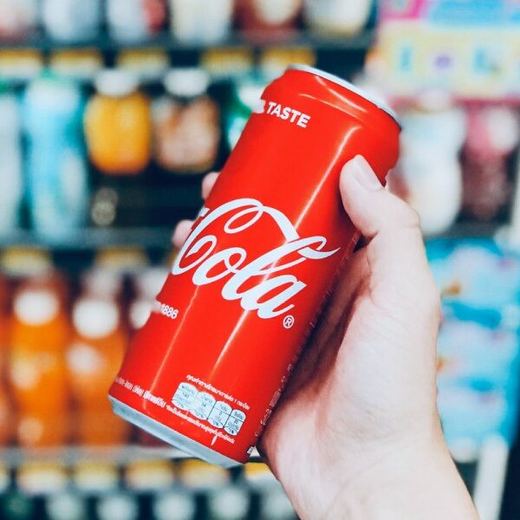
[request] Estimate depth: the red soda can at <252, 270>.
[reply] Approx. 356 mm.
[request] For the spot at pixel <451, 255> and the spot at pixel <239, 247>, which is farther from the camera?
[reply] The spot at pixel <451, 255>.
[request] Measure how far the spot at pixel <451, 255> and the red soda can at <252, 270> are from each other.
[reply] Approx. 198 mm.
